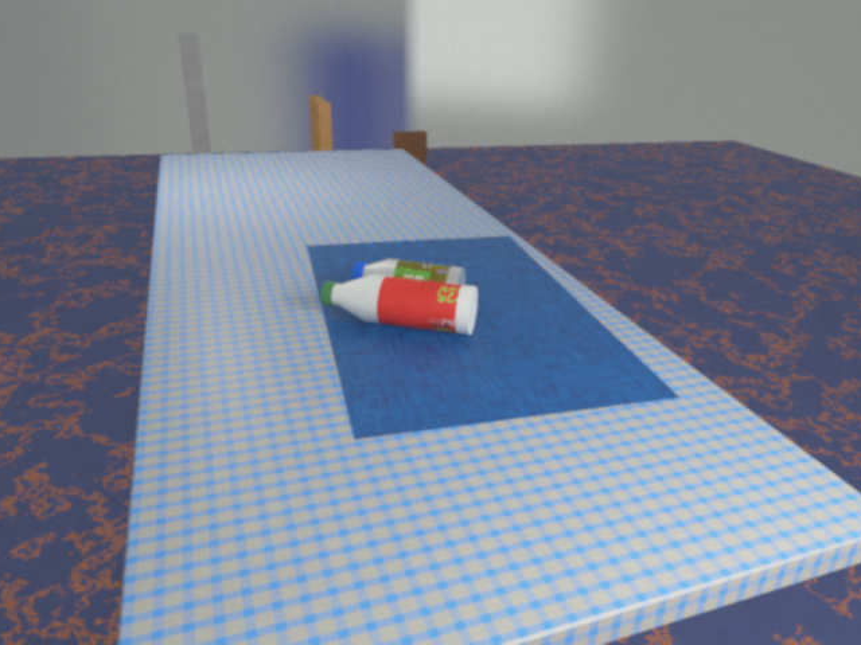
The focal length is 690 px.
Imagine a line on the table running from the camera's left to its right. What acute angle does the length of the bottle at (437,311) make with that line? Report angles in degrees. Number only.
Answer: 14
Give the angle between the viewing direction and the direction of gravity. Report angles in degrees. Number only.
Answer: 65
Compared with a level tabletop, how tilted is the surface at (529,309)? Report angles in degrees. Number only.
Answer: 0
